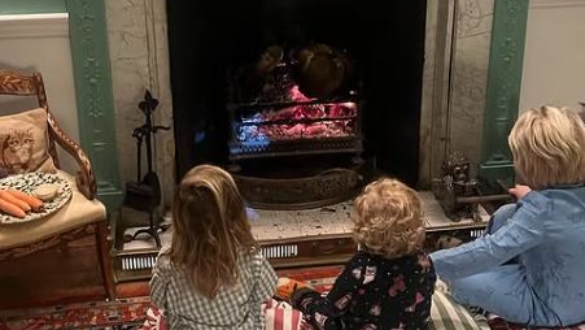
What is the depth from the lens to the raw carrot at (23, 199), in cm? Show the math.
Opposite edges: (1, 191), (42, 206)
Actual span across the line of sight ≈ 16.1 cm
Apparent span = √((42 - 1)² + (206 - 191)²) = 44 px
Focal length ≈ 720 px
Depth = focal length · actual span / apparent span = 720 · 16.1 / 44 = 263.5 cm
